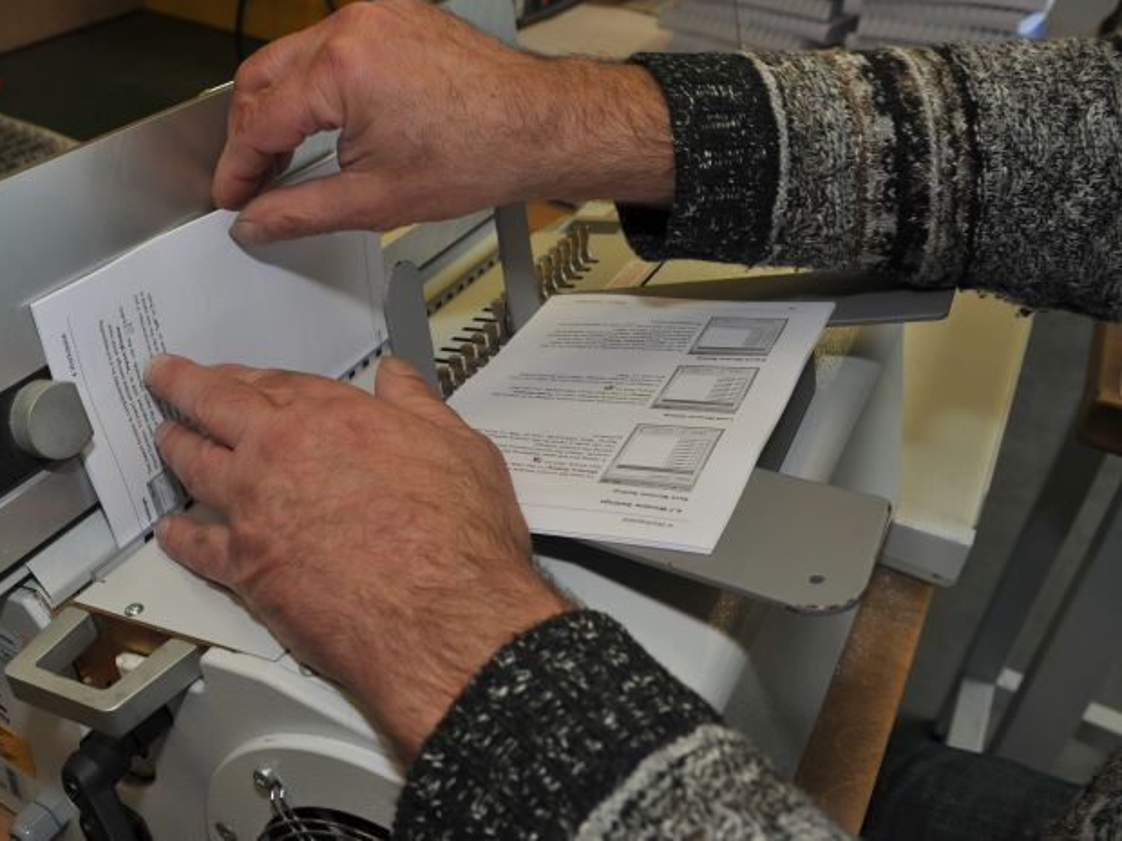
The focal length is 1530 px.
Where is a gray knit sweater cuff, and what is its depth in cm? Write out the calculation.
Position in the image: (712, 161)
Opposite edges: (706, 257), (719, 53)
Apparent size = sqrt((719 - 706)^2 + (257 - 53)^2) = 204 px
Actual size: about 9.6 cm
Depth = focal length * actual size / apparent size = 1530 * 9.6 / 204 = 72.0 cm
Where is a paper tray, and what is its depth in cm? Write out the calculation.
Position in the image: (786, 547)
Opposite edges: (590, 543), (884, 536)
Apparent size = sqrt((884 - 590)^2 + (543 - 536)^2) = 294 px
Actual size: about 11.3 cm
Depth = focal length * actual size / apparent size = 1530 * 11.3 / 294 = 58.8 cm
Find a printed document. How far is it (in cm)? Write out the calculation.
Position in the image: (641, 409)
Opposite edges: (500, 449), (808, 359)
Apparent size = sqrt((808 - 500)^2 + (449 - 359)^2) = 321 px
Actual size: about 13.9 cm
Depth = focal length * actual size / apparent size = 1530 * 13.9 / 321 = 66.3 cm
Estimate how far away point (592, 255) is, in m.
0.85
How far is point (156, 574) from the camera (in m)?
0.62
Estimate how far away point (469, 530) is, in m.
0.57
